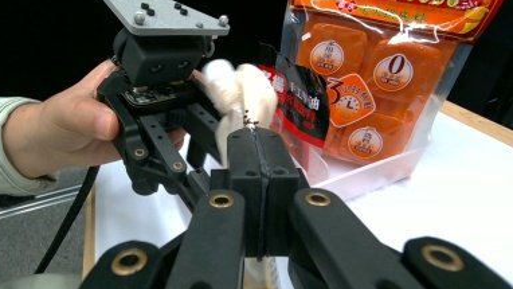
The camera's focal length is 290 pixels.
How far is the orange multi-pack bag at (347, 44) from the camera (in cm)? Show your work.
Actual size ≈ 18.6 cm
Opposite edges: (286, 12), (445, 96)
Apparent size = √((445 - 286)² + (96 - 12)²) = 180 px
Distance = focal length × actual size / apparent size = 290 × 18.6 / 180 = 30.0 cm
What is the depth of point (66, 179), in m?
1.36
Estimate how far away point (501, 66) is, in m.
1.24
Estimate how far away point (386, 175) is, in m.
0.30
